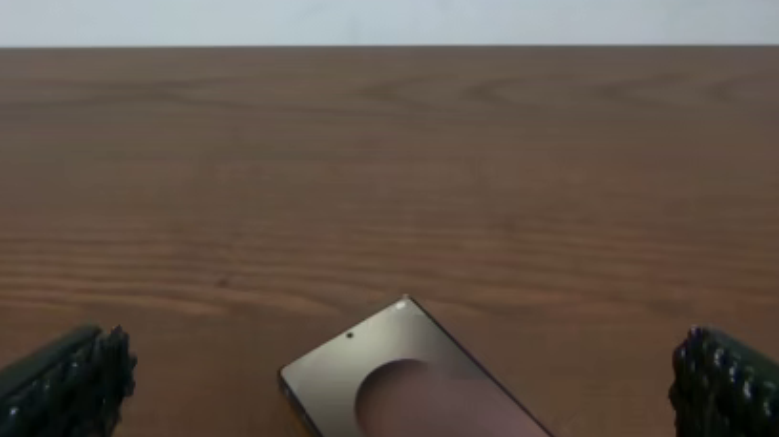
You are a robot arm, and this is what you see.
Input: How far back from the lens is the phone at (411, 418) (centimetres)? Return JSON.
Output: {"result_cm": 26.1}
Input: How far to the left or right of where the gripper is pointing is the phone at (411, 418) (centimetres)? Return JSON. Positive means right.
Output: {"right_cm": 0.4}
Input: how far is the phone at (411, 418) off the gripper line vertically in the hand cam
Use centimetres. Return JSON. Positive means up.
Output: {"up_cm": -14.7}
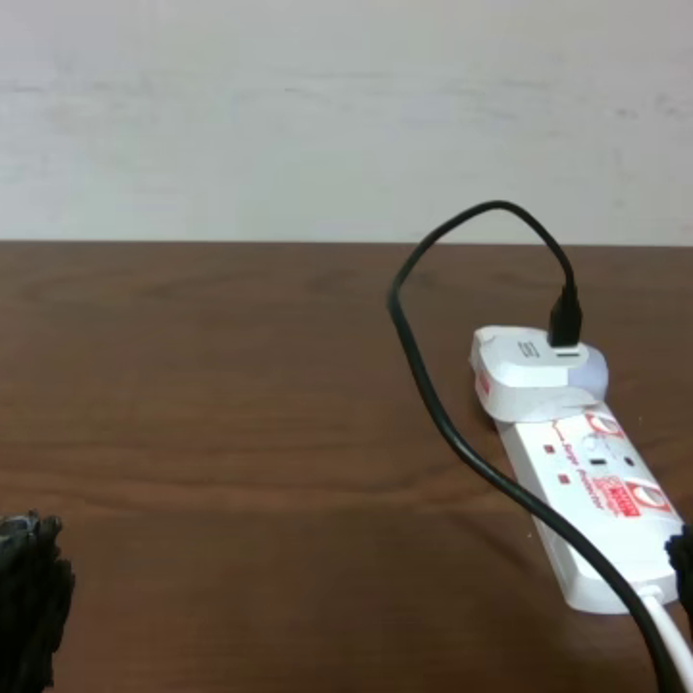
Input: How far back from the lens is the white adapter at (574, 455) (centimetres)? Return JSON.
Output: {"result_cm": 31.7}
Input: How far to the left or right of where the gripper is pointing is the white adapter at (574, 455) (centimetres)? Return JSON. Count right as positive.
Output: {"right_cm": 11.0}
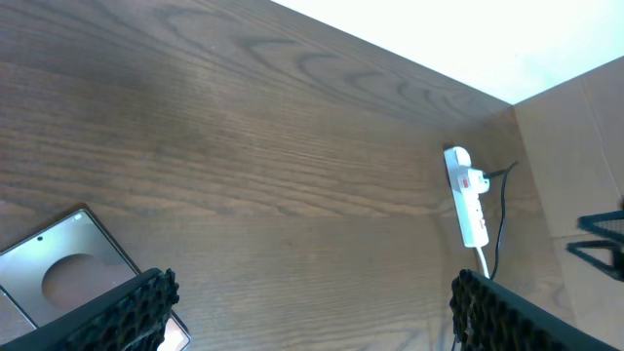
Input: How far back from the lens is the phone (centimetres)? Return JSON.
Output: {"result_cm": 27.0}
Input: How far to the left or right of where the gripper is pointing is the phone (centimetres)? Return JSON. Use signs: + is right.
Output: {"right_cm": -21.4}
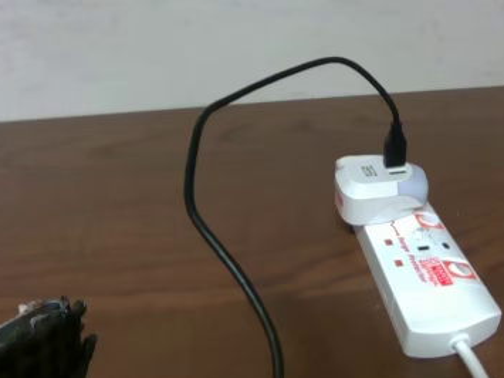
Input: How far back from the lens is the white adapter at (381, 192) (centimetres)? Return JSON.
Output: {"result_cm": 33.9}
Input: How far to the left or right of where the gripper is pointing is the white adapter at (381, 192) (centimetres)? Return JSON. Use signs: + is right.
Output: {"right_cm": 5.4}
